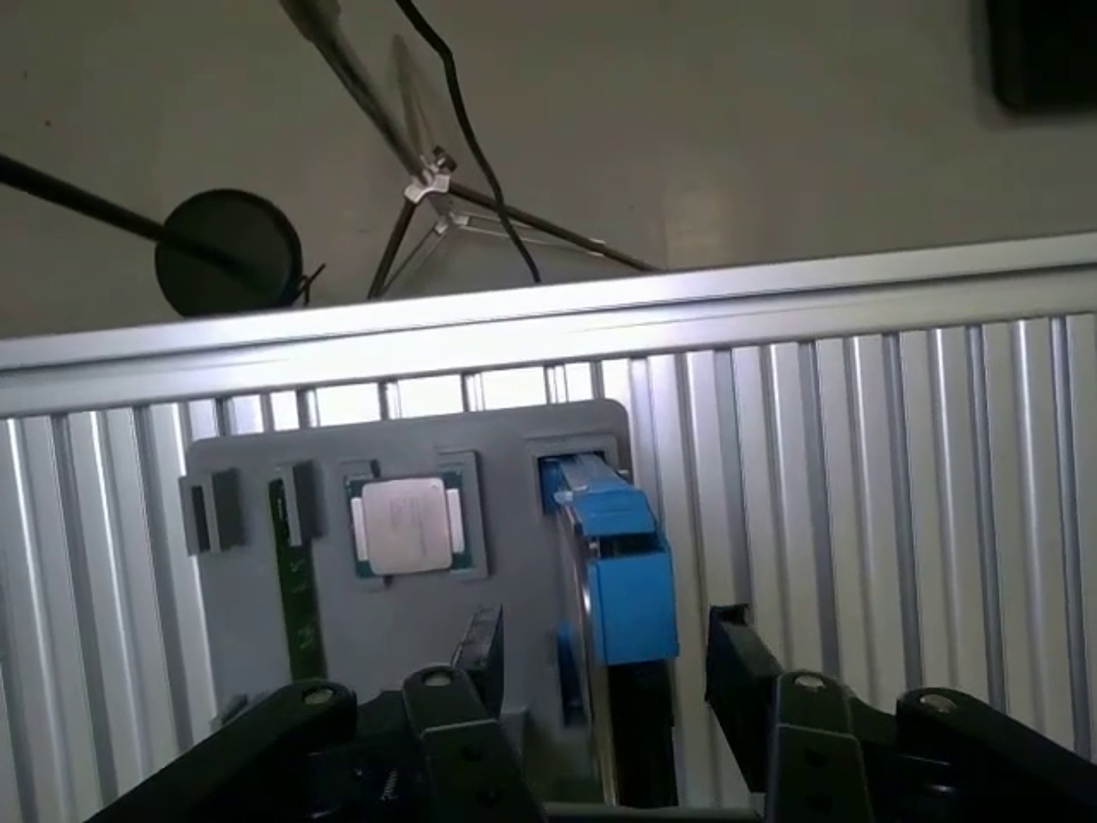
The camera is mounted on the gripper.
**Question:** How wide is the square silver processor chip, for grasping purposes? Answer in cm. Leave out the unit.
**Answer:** 4

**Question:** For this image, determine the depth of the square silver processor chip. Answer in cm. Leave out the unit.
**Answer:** 30

